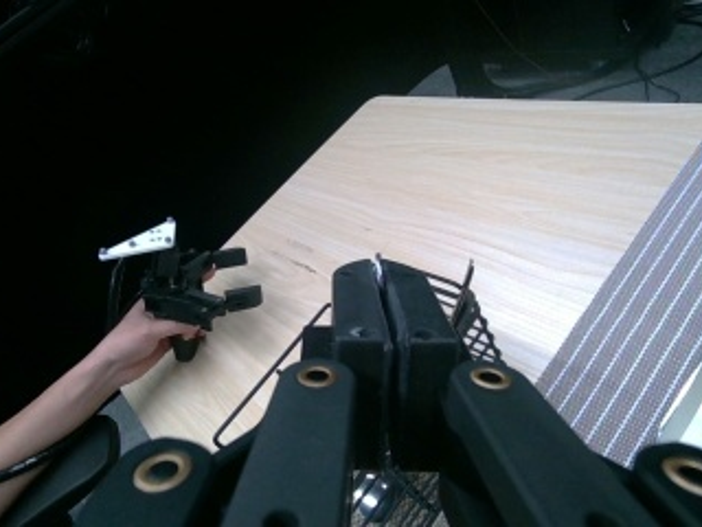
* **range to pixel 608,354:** 36.2cm
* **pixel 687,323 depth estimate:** 35.3cm
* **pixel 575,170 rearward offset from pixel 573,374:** 13.8cm
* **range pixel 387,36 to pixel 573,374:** 145.5cm
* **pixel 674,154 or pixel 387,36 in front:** pixel 674,154
